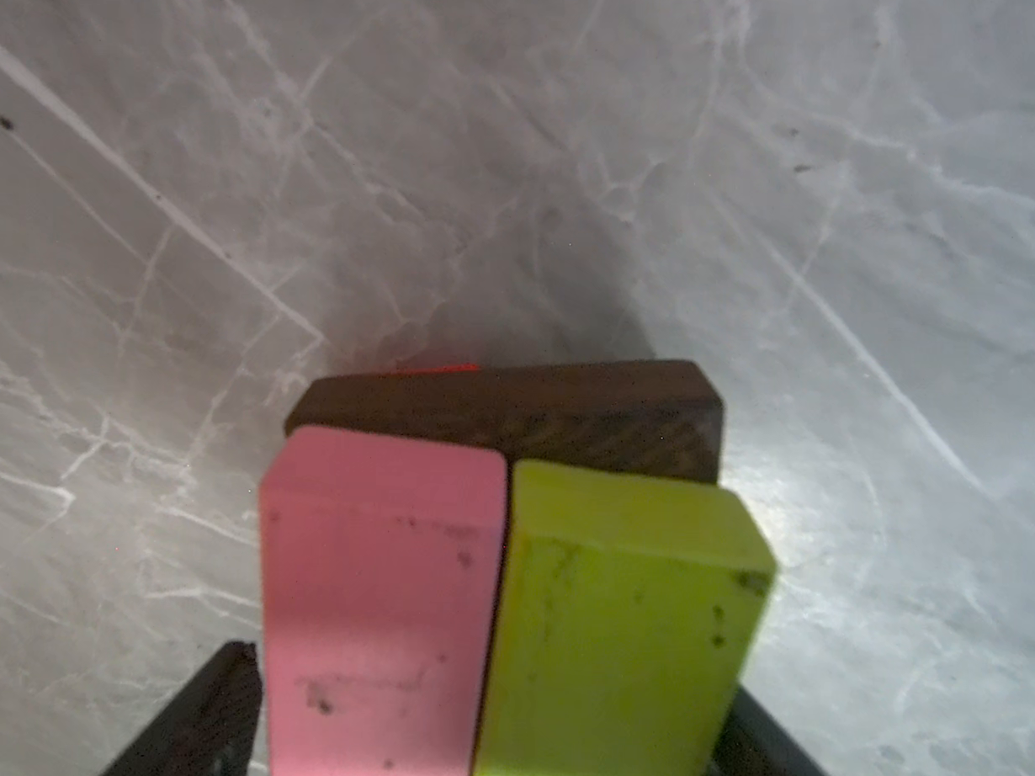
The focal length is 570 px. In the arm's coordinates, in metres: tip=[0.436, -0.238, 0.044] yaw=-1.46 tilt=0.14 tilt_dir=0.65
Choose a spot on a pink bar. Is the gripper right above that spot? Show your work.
Pink bar: pixel (375, 644)
Spot straight below the gripper: (458, 679)
Error right in the picture ~ -0.009 m
Error up in the picture ~ 0.024 m
Picture right, in the arm's axes = (cos(yaw), sin(yaw)) = (cos(-1.46), sin(-1.46)) = (0.111, -0.994)
Picture up, in the arm's axes = (-sin(yaw), cos(yaw)) = (0.994, 0.111)
Move = error right * picture right + error up * picture up = -0.009 * (0.111, -0.994) + 0.024 * (0.994, 0.111) = (0.023, 0.012) m
New position = tip + move = (0.436, -0.238) + (0.023, 0.012) = (0.459, -0.226) m
Length of the move = sqrt(0.023**2 + 0.012**2) = 0.026 m
Lined up (within 0.02 m)? 0.026 >= 0.02, so no
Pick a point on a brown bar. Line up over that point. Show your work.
Brown bar: pixel (549, 417)
Spot straight below the gripper: (458, 679)
Error right in the picture ~ 0.012 m
Error up in the picture ~ 0.047 m
Picture right, in the arm's axes = (cos(yaw), sin(yaw)) = (cos(-1.46), sin(-1.46)) = (0.111, -0.994)
Picture up, in the arm's axes = (-sin(yaw), cos(yaw)) = (0.994, 0.111)
Move = error right * picture right + error up * picture up = 0.012 * (0.111, -0.994) + 0.047 * (0.994, 0.111) = (0.048, -0.007) m
New position = tip + move = (0.436, -0.238) + (0.048, -0.007) = (0.484, -0.245) m
Length of the move = sqrt(0.048**2 + (-0.007)**2) = 0.049 m
Lined up before the move (within 0.02 m)? 0.049 >= 0.02, so no
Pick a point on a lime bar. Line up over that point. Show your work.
Lime bar: pixel (611, 644)
Spot straight below the gripper: (458, 679)
Error right in the picture ~ 0.019 m
Error up in the picture ~ 0.027 m
Picture right, in the arm's axes = (cos(yaw), sin(yaw)) = (cos(-1.46), sin(-1.46)) = (0.111, -0.994)
Picture up, in the arm's axes = (-sin(yaw), cos(yaw)) = (0.994, 0.111)
Move = error right * picture right + error up * picture up = 0.019 * (0.111, -0.994) + 0.027 * (0.994, 0.111) = (0.029, -0.016) m
New position = tip + move = (0.436, -0.238) + (0.029, -0.016) = (0.465, -0.254) m
Length of the move = sqrt(0.029**2 + (-0.016)**2) = 0.033 m
Lined up before the move (within 0.02 m)? 0.033 >= 0.02, so no
